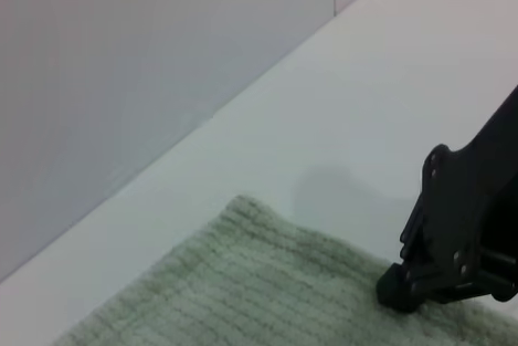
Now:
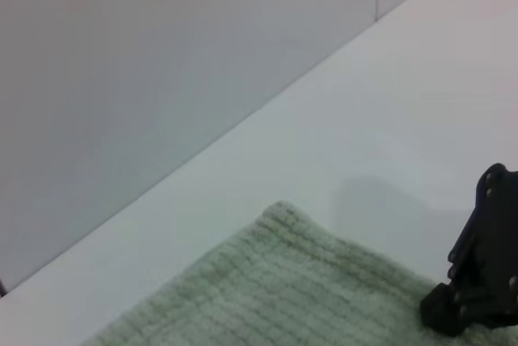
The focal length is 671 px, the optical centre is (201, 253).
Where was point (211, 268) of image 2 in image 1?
[178, 262]
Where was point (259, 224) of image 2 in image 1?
[222, 218]
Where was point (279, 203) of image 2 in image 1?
[241, 197]
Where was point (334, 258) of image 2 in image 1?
[295, 245]
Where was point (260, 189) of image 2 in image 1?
[224, 185]
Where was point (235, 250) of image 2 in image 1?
[201, 244]
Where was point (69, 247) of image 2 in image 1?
[38, 250]
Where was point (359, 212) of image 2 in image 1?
[320, 202]
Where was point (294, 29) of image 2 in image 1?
[250, 29]
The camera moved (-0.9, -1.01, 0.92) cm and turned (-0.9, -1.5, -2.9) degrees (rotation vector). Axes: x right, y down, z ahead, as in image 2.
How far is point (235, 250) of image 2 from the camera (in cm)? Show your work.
In image 1: (201, 244)
Lens distortion: small
Without the rotation = (201, 244) rotated by (0.9, 1.5, 2.9) degrees = (219, 234)
Disparity in x = 219 - 235 = -16 px
Pixels from centre = 219 - 201 = 18 px
Depth = (focal length × move right - pixels from centre × move ahead) / disparity = (671 × (-0.9) - 18 × 0.92) / (-16) = (-603.9 - 16.56) / (-16) = -620.46 / (-16) = 38.8 cm
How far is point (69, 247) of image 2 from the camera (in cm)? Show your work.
In image 1: (38, 250)
Lens distortion: small
Without the rotation = (38, 250) rotated by (0.9, 1.5, 2.9) degrees = (57, 232)
Disparity in y = 232 - 247 = -15 px
Pixels from centre = 232 - 253 = -21 px
Depth = (focal length × move down - pixels from centre × move ahead) / disparity = (671 × (-1.01) - (-21) × 0.92) / (-15) = (-677.71 - (-19.32)) / (-15) = -658.39 / (-15) = 43.9 cm
